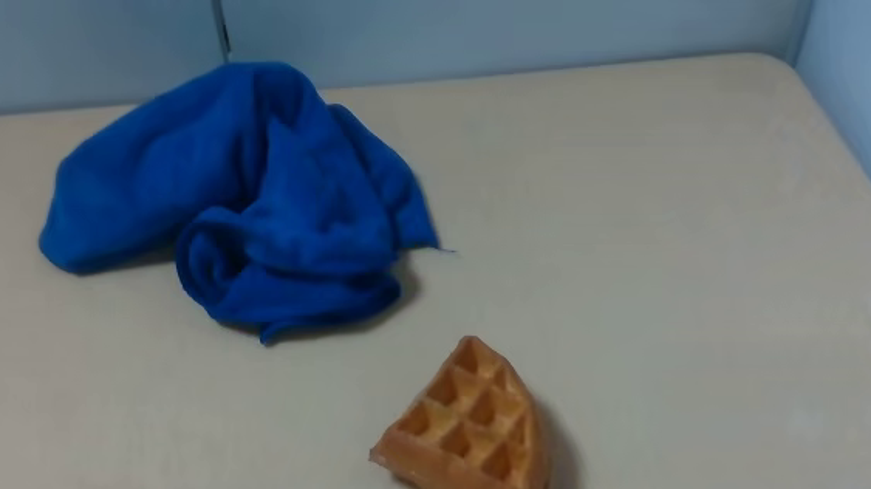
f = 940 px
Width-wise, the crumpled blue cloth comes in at 0.183m.
